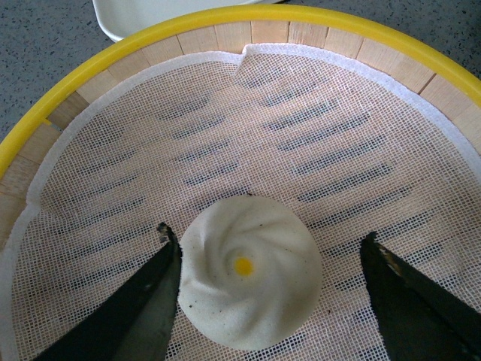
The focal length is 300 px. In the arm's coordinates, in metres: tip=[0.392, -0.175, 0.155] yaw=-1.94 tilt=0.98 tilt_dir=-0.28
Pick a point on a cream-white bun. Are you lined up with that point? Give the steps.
Cream-white bun: at (251, 276)
Going straight down, the gripper lands at: (266, 248)
Gap right in the image ≈ -0.005 m
Gap up in the image ≈ -0.009 m
Image right, in the arm's axes = (cos(yaw), sin(yaw)) = (cos(-1.94), sin(-1.94)) = (-0.361, -0.933)
Image up, in the arm's axes = (-sin(yaw), cos(yaw)) = (0.933, -0.361)
Move = gap right × image right + gap up × image up = -0.005 × (-0.361, -0.933) + (-0.009) × (0.933, -0.361) = (-0.007, 0.008) m
Target = tip + move = (0.392, -0.175) + (-0.007, 0.008) = (0.385, -0.167) m
Length of the move = √((-0.007)² + 0.008²) = 0.011 m
Lined up (within 0.02 m)? 0.011 < 0.02, so yes
